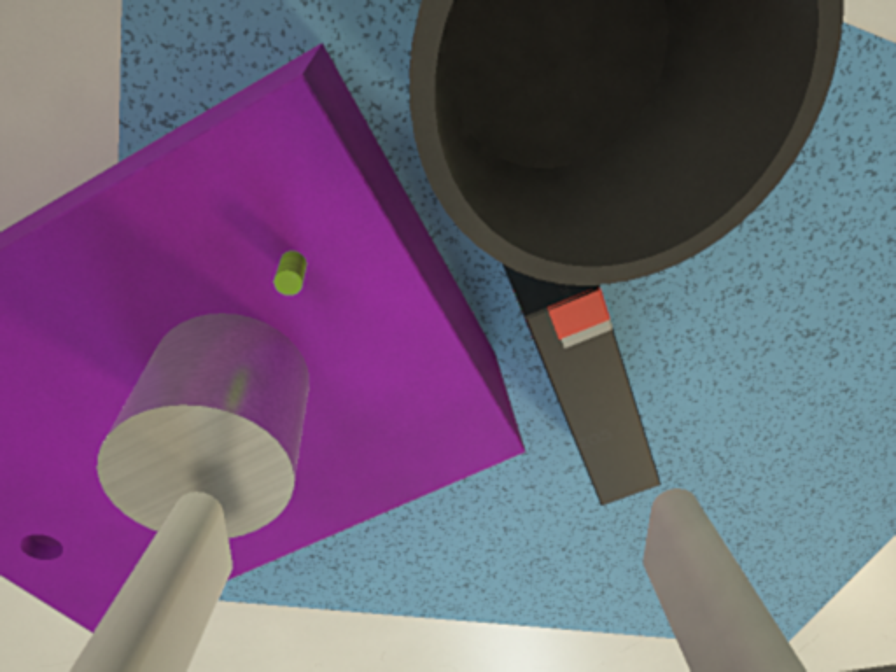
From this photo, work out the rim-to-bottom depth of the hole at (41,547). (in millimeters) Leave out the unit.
5
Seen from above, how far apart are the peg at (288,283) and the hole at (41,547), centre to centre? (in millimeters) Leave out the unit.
128
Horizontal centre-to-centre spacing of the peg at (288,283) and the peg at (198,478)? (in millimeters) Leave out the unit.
38
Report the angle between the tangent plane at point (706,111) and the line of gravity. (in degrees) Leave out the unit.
9
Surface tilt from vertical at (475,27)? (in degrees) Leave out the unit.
90
